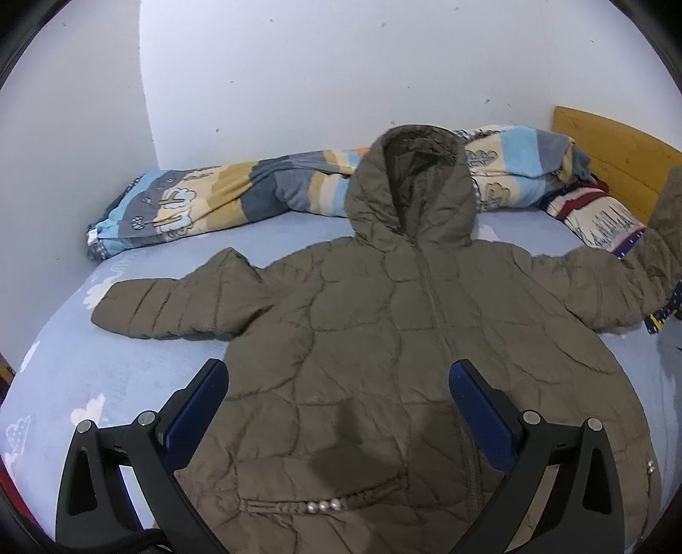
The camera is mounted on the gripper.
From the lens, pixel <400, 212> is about 52.9 cm away.
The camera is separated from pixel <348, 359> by 25.4 cm.
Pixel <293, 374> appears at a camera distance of 24.4 cm.
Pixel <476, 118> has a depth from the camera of 82.4 cm.
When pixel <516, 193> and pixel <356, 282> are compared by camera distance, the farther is pixel <516, 193>.
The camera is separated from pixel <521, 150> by 52.6 cm.
